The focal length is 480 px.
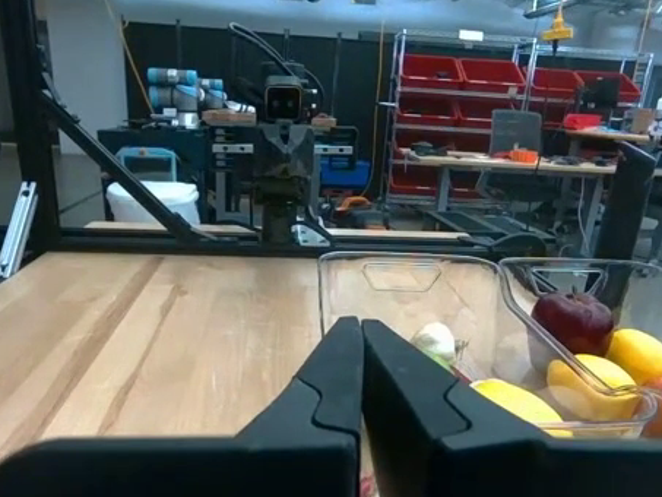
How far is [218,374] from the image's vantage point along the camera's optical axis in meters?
0.431

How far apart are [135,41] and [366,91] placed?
204.7cm

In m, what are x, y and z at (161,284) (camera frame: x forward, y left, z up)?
(0.625, 0.227, -0.048)

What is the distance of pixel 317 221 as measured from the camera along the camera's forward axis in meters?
0.834

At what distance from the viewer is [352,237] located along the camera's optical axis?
823mm

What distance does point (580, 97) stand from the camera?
390.5 centimetres

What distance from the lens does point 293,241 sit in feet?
2.550

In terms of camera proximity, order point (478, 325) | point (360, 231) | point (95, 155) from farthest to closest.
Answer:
point (360, 231)
point (95, 155)
point (478, 325)

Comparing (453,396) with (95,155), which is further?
(95,155)

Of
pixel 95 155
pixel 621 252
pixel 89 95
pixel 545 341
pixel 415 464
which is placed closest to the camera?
pixel 415 464

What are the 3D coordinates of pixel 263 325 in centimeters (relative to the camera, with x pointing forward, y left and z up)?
(53.4, 7.7, -8.7)

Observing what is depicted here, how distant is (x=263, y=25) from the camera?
4.063 m

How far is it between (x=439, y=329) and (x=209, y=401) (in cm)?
21.5

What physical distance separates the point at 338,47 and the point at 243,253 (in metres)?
3.677

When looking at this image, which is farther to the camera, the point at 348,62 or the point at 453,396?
the point at 348,62

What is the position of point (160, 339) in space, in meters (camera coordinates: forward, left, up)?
(0.485, 0.178, -0.095)

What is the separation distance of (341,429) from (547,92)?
454.6cm

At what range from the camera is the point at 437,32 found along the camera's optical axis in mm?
4104

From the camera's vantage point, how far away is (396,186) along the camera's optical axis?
3.902 meters

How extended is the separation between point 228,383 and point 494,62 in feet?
13.804

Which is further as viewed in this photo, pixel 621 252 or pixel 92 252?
pixel 621 252

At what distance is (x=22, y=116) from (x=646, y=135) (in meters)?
4.095

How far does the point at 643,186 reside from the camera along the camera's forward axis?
1762mm
